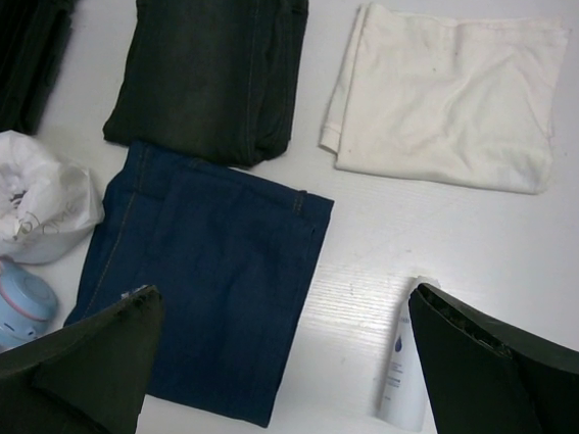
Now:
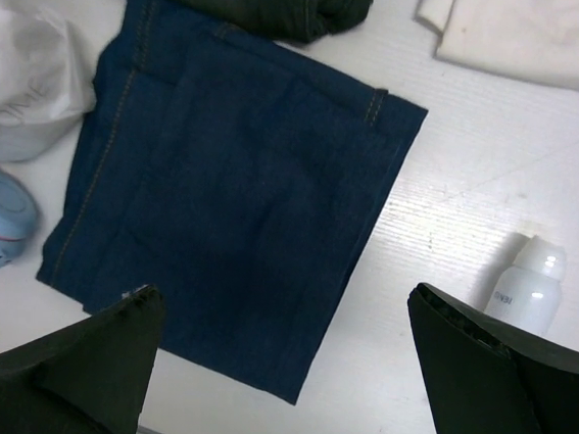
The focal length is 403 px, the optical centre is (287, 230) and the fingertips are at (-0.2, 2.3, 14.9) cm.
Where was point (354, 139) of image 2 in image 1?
[286, 222]
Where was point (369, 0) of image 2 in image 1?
[287, 138]
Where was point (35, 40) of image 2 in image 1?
[71, 178]
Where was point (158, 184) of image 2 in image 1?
[153, 268]
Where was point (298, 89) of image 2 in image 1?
[247, 195]
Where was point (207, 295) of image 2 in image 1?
[192, 346]
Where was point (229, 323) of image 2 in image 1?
[210, 365]
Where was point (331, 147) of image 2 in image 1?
[271, 229]
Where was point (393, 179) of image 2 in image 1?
[319, 248]
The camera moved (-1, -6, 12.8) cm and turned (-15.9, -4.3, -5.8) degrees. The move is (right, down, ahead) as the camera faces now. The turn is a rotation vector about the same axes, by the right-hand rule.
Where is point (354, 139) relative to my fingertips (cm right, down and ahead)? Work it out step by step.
In image 1: (286, 222)
Lens distortion: small
Corrected for the turn = (286, 222) rotated by (15.9, 4.3, 5.8) degrees = (324, 108)
Parallax in y = 108 - 139 = -31 px
Pixels from centre = 108 - 230 = -122 px
Depth = (focal length * move down - pixels from centre * move ahead) / parallax = (403 * (-6) - (-122) * 12.8) / (-31) = (-2418 - (-1561.6)) / (-31) = -856.4 / (-31) = 27.6 cm
Right of the camera = (x - centre x) * depth / focal length = (354 - 287) * 27.6 / 403 = 4.6 cm
Down from the camera = (y - centre y) * depth / focal length = (139 - 230) * 27.6 / 403 = -6.2 cm
Offset = (right, down, depth) - fingertips = (4.6, -6.2, 27.6) - (-0.2, 2.3, 14.9) = (4.8, -8.5, 12.7) cm
Between the fingers? no
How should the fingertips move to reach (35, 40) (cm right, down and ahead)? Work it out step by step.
In image 1: (71, 178)
Lens distortion: small
Corrected for the turn = (71, 178) rotated by (15.9, 4.3, 5.8) degrees = (105, 39)
Parallax in x = 105 - 35 = 70 px
Pixels from centre = 105 - 287 = -182 px
Depth = (focal length * move right - pixels from centre * move ahead) / parallax = (403 * (-1) - (-182) * 12.8) / 70 = (-403 - (-2329.6)) / 70 = 1926.6 / 70 = 27.5 cm
Right of the camera ≈ -17.5 cm
Down from the camera ≈ -13.2 cm
Offset = (right, down, depth) - fingertips = (-17.5, -13.2, 27.5) - (-0.2, 2.3, 14.9) = (-17.3, -15.5, 12.6) cm
Between the fingers? no
